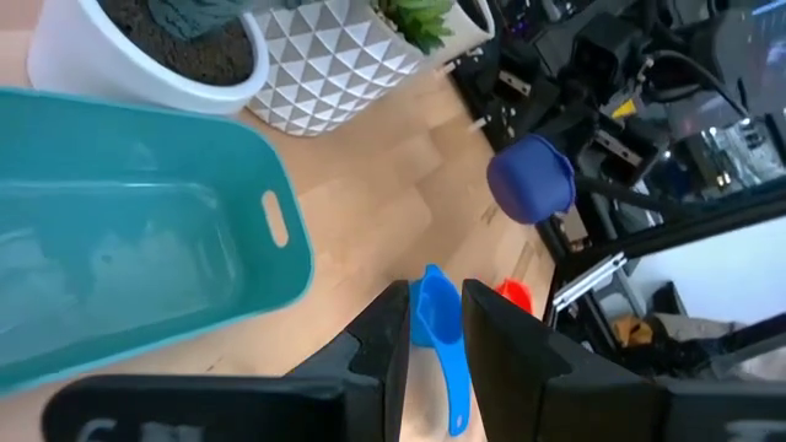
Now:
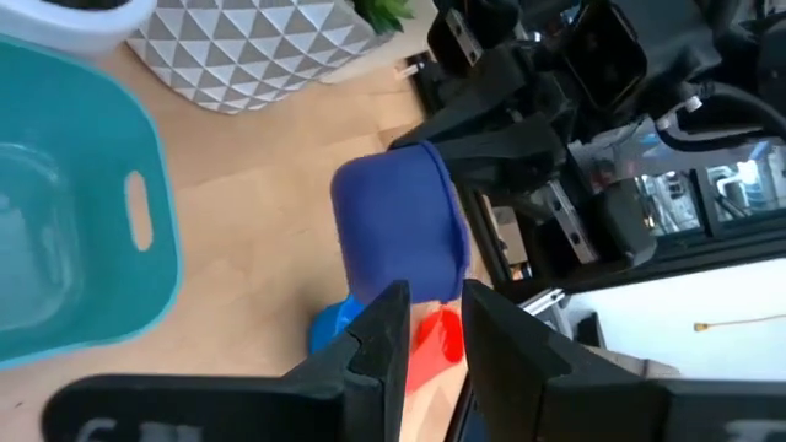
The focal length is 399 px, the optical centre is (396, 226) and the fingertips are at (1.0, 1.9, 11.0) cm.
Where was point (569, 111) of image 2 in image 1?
[589, 92]
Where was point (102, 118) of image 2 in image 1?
[243, 156]
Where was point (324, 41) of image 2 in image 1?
[385, 68]
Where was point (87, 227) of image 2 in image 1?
[240, 235]
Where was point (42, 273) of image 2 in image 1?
[214, 270]
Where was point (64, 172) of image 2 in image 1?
[220, 198]
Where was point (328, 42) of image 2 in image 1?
[387, 68]
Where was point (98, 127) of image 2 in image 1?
[241, 162]
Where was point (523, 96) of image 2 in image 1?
[562, 96]
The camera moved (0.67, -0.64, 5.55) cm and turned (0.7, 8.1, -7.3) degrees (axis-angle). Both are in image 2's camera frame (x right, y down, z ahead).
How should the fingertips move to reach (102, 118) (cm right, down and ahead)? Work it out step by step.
In image 1: (243, 156)
Lens distortion: small
Corrected for the turn = (243, 156) rotated by (-0.7, -8.1, 7.3) degrees = (186, 133)
Shift in x = 186 − 102 = 84 px
Pixels from centre = 186 − 396 = -210 px
Depth = (focal length × move right − pixels from centre × move ahead) / shift = (399 × 0.67 − (-210) × 5.55) / 84 = (267.33 − (-1165.5)) / 84 = 1432.83 / 84 = 17.1 cm
Right of the camera ≈ -12.8 cm
Down from the camera ≈ -4.7 cm
Offset = (right, down, depth) − fingertips = (-12.8, -4.7, 17.1) − (1.0, 1.9, 11.0) = (-13.8, -6.6, 6.1) cm
Between the fingers? no
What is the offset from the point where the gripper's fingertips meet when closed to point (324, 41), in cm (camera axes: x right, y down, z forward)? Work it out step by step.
In image 1: (385, 68)
Lens distortion: small
Corrected for the turn = (385, 68) rotated by (-0.7, -8.1, 7.3) degrees = (348, 68)
Shift in y = 68 − 41 = 27 px
Pixels from centre = 68 − 226 = -158 px
Depth = (focal length × move down − pixels from centre × move ahead) / shift = (399 × (-0.64) − (-158) × 5.55) / 27 = (-255.36 − (-876.9)) / 27 = 621.54 / 27 = 23.0 cm
Right of the camera = (x − centre x) × depth / focal length = (324 − 396) × 23.0 / 399 = -4.2 cm
Down from the camera = (y − centre y) × depth / focal length = (41 − 226) × 23.0 / 399 = -10.7 cm
Offset = (right, down, depth) − fingertips = (-4.2, -10.7, 23.0) − (1.0, 1.9, 11.0) = (-5.2, -12.6, 12.0) cm
Between the fingers? no
